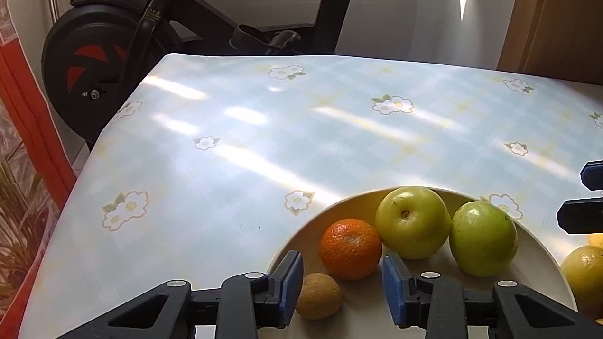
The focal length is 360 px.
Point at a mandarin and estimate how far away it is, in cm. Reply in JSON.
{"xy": [350, 247], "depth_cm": 20.3}
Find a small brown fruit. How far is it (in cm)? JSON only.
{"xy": [318, 296], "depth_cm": 18.9}
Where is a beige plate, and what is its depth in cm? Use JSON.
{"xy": [544, 258], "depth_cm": 21.0}
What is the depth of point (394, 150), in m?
0.319
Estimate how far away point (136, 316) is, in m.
0.073
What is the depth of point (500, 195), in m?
0.287
